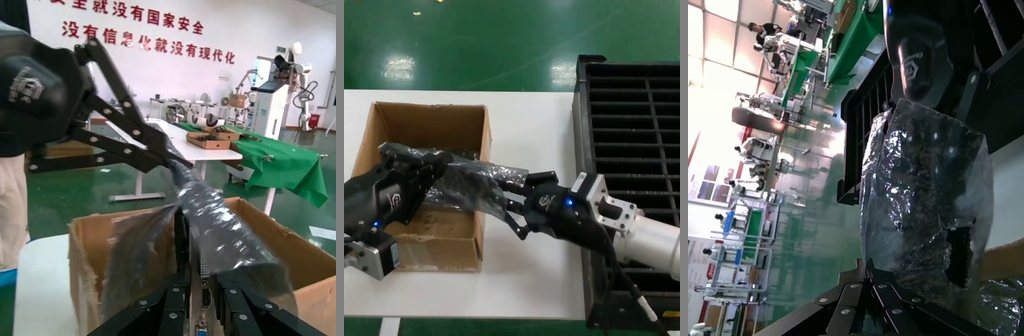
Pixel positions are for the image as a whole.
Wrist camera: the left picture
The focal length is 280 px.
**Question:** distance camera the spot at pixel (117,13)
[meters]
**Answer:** 5.57 m

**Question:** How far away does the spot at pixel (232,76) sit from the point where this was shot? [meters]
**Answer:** 6.79 m

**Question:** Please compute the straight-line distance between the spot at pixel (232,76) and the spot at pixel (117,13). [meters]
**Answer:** 3.01 m

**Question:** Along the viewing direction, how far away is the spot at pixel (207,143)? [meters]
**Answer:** 1.61 m

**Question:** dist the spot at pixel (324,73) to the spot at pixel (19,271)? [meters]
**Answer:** 8.37 m

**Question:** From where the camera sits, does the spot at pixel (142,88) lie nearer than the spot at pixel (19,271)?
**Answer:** nope

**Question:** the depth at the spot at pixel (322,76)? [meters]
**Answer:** 7.05 m

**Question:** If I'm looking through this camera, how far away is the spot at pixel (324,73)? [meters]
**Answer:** 7.05 m

